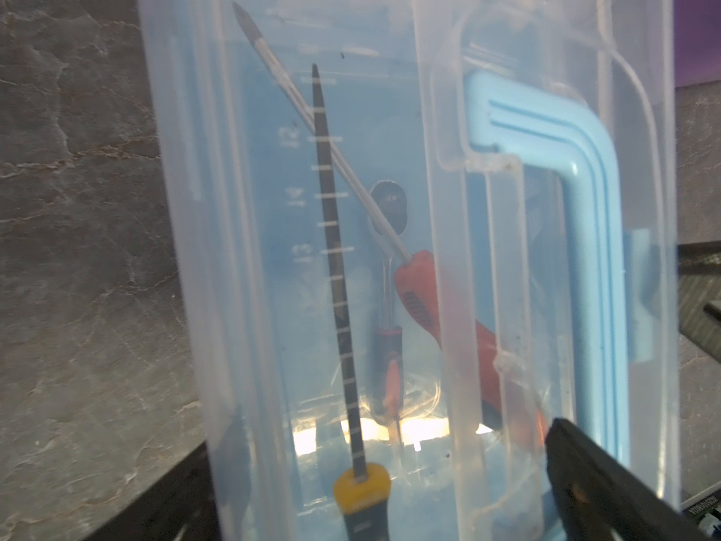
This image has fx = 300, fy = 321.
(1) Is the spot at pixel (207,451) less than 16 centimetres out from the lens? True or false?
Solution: True
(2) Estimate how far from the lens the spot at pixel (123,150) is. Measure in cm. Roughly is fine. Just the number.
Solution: 16
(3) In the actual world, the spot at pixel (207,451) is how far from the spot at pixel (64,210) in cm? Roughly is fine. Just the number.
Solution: 15
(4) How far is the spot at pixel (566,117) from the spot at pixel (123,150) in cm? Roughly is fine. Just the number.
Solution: 20
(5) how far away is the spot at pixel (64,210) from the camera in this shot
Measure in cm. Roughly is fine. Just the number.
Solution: 16
